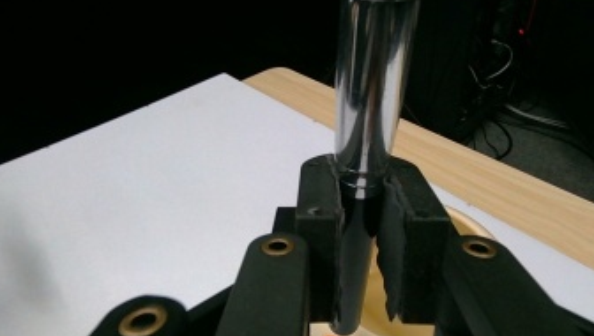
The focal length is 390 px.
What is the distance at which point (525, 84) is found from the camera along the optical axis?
57.73 inches

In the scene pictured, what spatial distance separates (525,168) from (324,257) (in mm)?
1474

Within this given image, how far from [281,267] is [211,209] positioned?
303 millimetres

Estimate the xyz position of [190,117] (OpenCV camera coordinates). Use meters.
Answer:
(-0.133, -0.063, 0.488)

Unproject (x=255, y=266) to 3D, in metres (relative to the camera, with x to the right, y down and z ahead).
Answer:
(-0.007, 0.016, 0.065)

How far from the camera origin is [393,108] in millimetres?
76

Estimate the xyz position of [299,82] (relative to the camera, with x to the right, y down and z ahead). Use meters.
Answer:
(0.005, -0.128, 0.571)

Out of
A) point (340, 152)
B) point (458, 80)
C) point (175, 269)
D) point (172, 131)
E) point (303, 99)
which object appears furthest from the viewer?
point (458, 80)

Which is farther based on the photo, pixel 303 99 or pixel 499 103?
pixel 499 103

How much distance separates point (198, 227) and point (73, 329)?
11.3 centimetres

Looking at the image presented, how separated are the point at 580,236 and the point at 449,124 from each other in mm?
1137

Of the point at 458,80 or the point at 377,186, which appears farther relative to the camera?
the point at 458,80

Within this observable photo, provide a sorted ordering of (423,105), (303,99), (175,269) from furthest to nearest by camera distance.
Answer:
(423,105)
(303,99)
(175,269)

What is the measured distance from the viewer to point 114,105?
0.686 metres

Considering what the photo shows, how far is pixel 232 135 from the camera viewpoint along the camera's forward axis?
44.8cm

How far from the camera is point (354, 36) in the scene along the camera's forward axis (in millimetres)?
67

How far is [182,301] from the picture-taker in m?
0.288

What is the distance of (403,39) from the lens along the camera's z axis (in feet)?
0.218

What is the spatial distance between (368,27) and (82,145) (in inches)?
18.94

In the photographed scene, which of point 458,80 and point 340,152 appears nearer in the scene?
point 340,152

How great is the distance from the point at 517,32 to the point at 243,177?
145.6 centimetres

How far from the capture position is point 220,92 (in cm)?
52.8

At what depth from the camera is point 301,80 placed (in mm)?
574
